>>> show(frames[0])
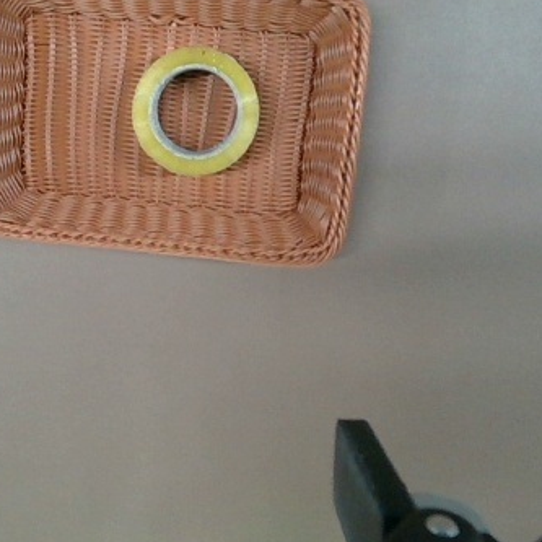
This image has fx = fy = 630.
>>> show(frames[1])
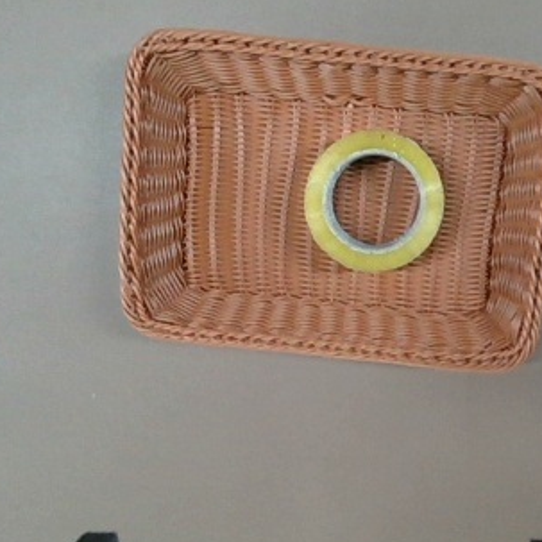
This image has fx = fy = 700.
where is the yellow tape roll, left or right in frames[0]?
Left.
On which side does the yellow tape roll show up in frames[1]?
Right.
